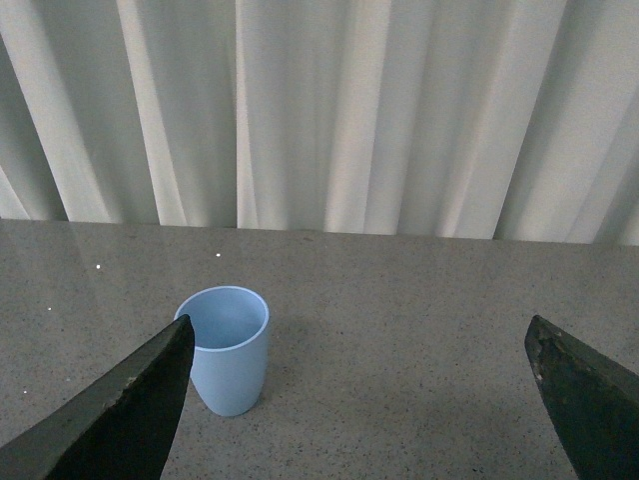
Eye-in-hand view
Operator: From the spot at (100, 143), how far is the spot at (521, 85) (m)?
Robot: 0.62
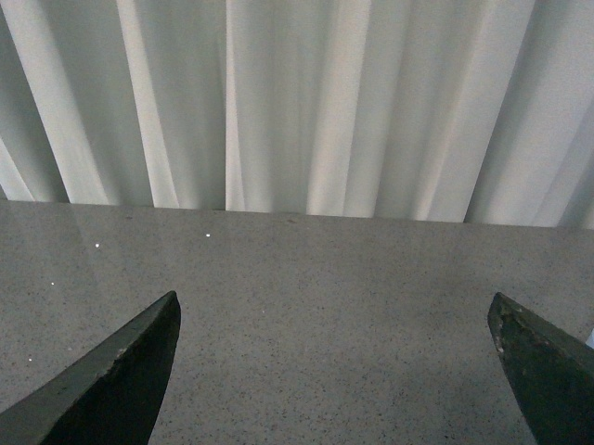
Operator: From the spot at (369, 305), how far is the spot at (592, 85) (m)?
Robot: 0.44
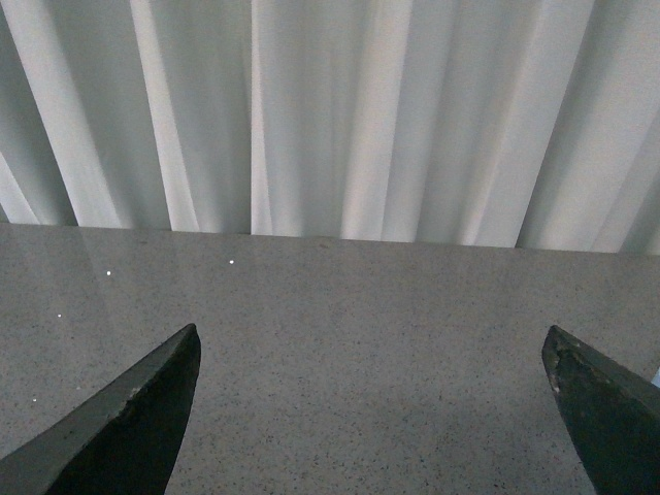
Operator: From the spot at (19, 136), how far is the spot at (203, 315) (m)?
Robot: 0.42
